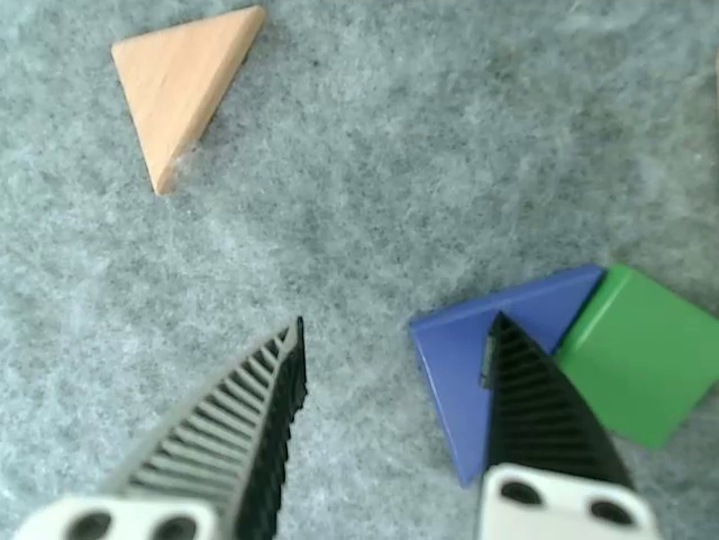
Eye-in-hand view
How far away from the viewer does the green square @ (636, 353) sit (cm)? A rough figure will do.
Its depth is about 12 cm.

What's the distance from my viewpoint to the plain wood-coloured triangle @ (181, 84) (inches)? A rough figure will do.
Looks like 5 in.

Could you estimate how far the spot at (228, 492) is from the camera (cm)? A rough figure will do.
Its depth is about 8 cm.

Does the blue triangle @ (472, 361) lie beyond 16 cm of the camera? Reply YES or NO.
NO

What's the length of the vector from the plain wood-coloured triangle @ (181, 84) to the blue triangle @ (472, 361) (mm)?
The distance is about 95 mm.

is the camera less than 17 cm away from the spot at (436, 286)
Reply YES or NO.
YES

